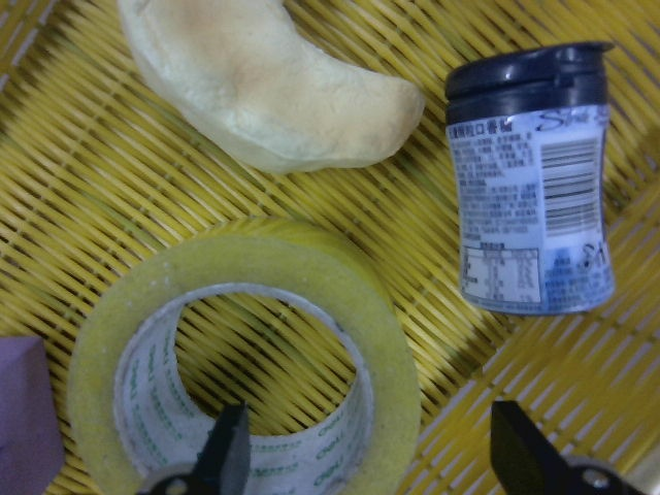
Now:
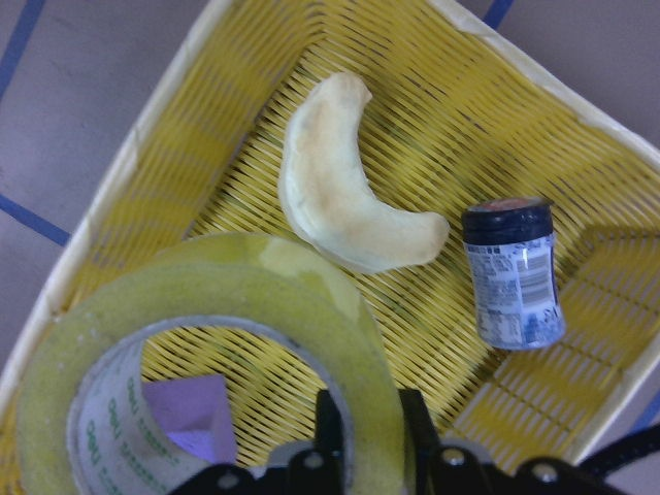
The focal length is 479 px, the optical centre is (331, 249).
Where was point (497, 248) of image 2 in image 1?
[507, 120]
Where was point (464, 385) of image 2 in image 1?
[434, 381]
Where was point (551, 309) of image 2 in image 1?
[596, 246]
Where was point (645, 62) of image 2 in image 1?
out of view
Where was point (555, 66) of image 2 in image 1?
out of view
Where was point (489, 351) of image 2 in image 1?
[477, 329]
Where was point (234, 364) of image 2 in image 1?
[66, 322]
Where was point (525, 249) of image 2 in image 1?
[559, 122]
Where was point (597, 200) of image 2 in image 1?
out of view
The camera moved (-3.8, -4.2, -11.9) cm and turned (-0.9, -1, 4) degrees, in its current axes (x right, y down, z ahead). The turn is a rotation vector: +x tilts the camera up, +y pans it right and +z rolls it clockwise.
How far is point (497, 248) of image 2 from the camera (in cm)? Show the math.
Match in image 1: (507, 120)
Lens distortion: small
Without the rotation = (507, 120) rotated by (0.9, 1, -4) degrees = (508, 99)
Shift in y = 99 - 248 = -149 px
Pixels from centre = 99 - 249 = -150 px
Depth = (focal length * move down - pixels from centre * move ahead) / shift = (479 * (-4.2) - (-150) * (-11.9)) / (-149) = (-2011.8 - 1785) / (-149) = -3796.8 / (-149) = 25.5 cm
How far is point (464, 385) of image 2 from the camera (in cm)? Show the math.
Match in image 1: (434, 381)
Lens distortion: small
Without the rotation = (434, 381) rotated by (0.9, 1, -4) degrees = (451, 366)
Shift in y = 366 - 385 = -19 px
Pixels from centre = 366 - 249 = 117 px
Depth = (focal length * move down - pixels from centre * move ahead) / shift = (479 * (-4.2) - 117 * (-11.9)) / (-19) = (-2011.8 - (-1392.3)) / (-19) = -619.5 / (-19) = 32.6 cm
